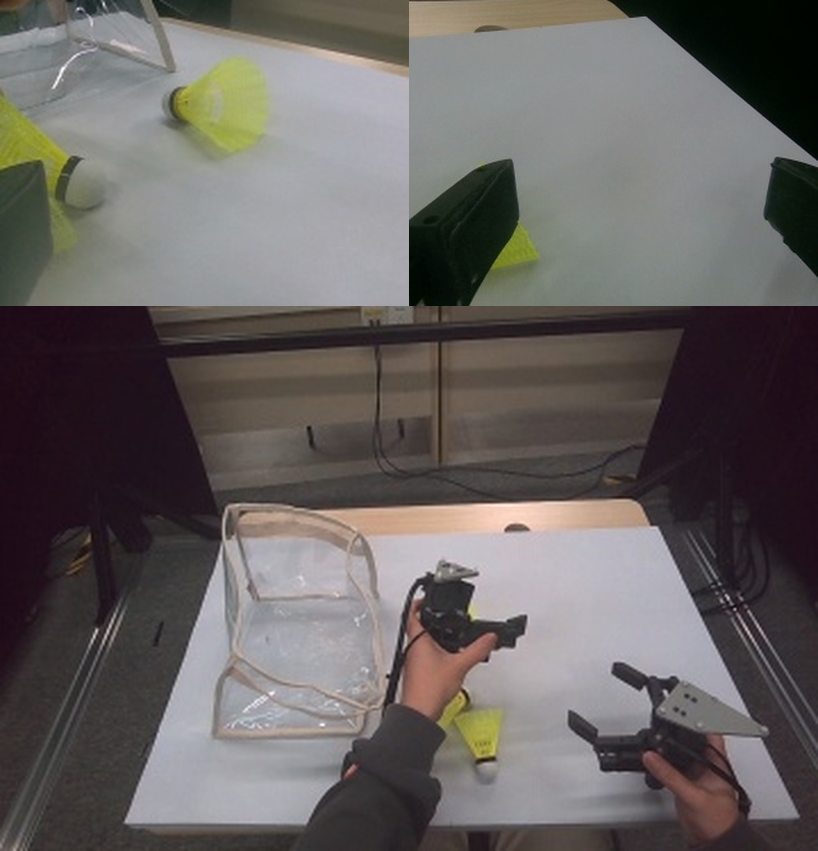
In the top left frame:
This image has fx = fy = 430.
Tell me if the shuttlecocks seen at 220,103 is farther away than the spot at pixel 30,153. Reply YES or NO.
YES

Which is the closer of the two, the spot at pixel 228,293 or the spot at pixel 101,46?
the spot at pixel 228,293

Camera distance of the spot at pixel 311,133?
0.321 m

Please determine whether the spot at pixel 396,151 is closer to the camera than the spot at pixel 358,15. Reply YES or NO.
YES

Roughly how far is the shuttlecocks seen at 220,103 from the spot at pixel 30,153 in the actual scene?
0.146 m

